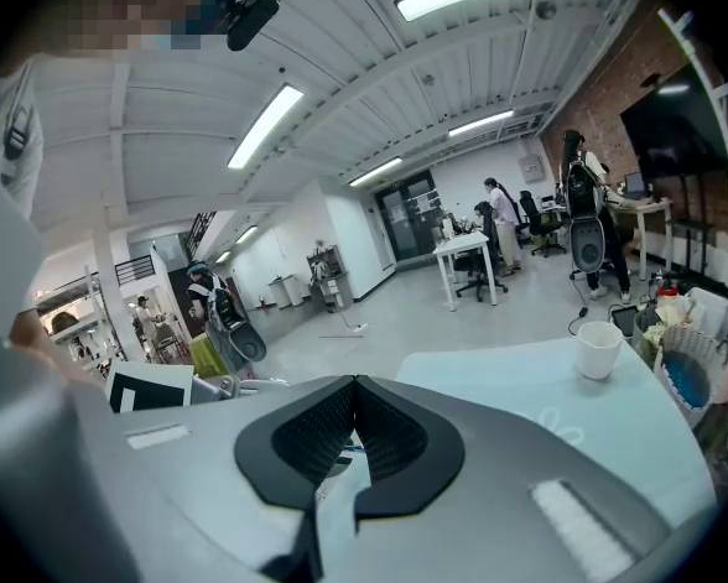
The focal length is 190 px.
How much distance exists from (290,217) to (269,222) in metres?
0.867

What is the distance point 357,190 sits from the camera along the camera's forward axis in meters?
4.696

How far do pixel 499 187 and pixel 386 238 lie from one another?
337.9 centimetres

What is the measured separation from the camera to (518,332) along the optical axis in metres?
1.348

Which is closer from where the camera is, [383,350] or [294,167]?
[383,350]

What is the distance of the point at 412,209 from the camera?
491.2 cm

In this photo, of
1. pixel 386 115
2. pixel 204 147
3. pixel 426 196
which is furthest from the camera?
pixel 426 196

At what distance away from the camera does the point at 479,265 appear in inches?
82.56

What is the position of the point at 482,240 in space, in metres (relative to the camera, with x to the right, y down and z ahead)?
(1.284, -0.544, 1.811)

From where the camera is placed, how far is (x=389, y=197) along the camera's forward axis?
5.055 meters

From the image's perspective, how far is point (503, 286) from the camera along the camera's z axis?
2081 millimetres

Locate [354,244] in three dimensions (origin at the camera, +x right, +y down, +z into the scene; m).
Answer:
(-0.212, -1.087, 4.240)

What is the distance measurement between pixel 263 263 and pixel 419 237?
4.672 meters

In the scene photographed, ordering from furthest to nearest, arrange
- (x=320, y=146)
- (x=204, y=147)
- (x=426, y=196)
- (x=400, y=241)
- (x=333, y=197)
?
(x=400, y=241) → (x=426, y=196) → (x=333, y=197) → (x=320, y=146) → (x=204, y=147)

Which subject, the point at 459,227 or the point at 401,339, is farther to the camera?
the point at 459,227

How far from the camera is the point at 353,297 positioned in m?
4.122

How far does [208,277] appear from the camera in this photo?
1720 mm

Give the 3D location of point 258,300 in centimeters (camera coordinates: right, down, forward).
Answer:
(-361.3, 30.9, 588.6)

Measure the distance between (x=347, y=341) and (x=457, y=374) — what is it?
202.8cm

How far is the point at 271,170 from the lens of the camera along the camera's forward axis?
2.432m

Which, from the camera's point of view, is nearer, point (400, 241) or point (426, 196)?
point (426, 196)

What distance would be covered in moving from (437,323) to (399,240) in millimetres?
3841

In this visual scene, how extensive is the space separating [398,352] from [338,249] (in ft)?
8.947
